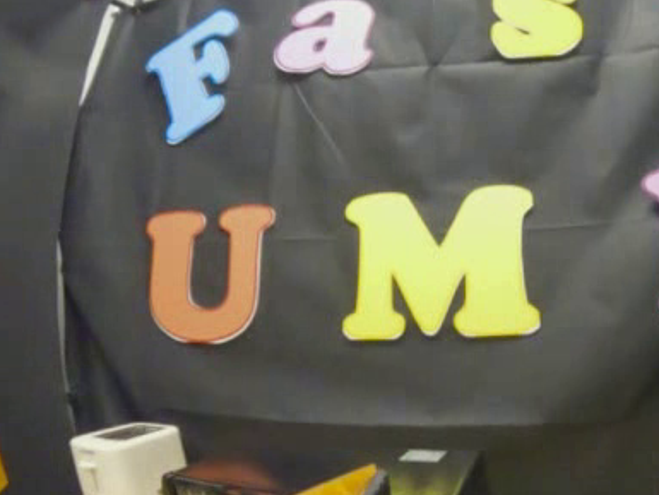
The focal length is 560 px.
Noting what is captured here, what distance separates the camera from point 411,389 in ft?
3.12

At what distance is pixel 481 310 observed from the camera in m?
0.94

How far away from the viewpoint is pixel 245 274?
1.12 m

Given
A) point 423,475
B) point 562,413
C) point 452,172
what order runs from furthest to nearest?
point 452,172
point 562,413
point 423,475

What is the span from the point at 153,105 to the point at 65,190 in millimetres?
303

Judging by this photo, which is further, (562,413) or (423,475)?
(562,413)

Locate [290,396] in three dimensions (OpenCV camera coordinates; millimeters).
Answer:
(-89, 319, 1030)

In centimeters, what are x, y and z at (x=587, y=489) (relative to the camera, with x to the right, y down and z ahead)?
(41.6, 48.4, 78.9)

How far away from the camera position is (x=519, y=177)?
0.97 m

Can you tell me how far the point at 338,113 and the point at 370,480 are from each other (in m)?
1.07

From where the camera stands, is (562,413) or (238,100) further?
(238,100)

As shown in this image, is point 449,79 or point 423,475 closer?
point 423,475

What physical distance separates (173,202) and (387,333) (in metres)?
0.57

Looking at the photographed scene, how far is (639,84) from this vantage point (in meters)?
0.89

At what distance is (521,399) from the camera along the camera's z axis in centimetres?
87.1

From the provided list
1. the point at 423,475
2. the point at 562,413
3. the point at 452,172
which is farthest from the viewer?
the point at 452,172

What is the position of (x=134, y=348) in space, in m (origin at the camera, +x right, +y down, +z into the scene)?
(-0.444, 0.238, 1.147)

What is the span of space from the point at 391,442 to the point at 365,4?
1.06 m

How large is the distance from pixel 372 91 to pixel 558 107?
39.1 cm

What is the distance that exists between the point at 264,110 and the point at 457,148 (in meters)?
0.45

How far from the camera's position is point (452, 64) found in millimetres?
1064

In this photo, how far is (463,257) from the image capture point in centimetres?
97.3

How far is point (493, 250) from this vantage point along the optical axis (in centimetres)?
95.3
